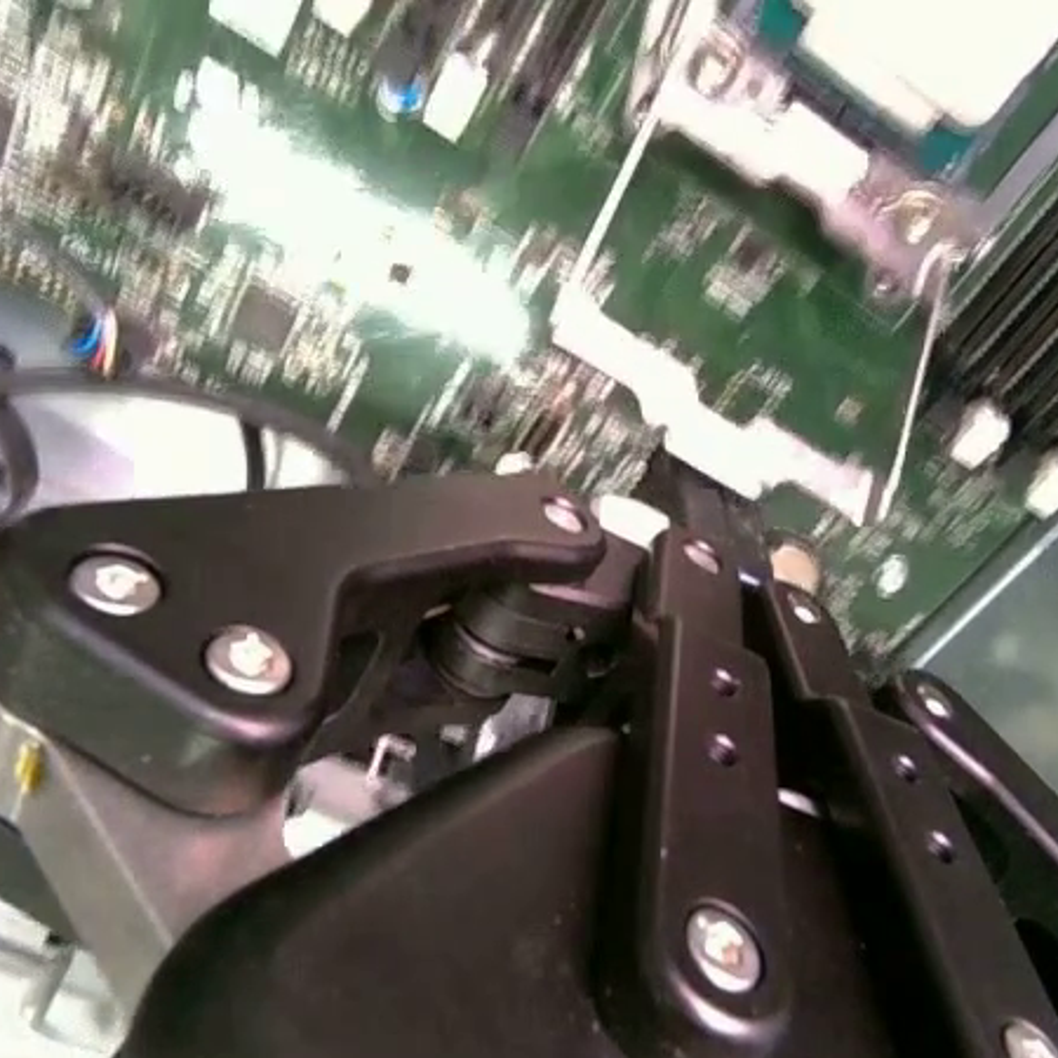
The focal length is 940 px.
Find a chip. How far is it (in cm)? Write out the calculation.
Position in the image: (264, 318)
Opposite edges: (237, 306), (290, 333)
Apparent size = √((290 − 237)² + (333 − 306)²) = 59 px
True size ≈ 1.1 cm
Distance from the camera = focal length × true size ÷ apparent size = 940 × 1.1 ÷ 59 = 17.5 cm
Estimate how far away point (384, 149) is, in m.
0.170
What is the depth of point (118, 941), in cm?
6.5
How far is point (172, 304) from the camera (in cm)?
18.6
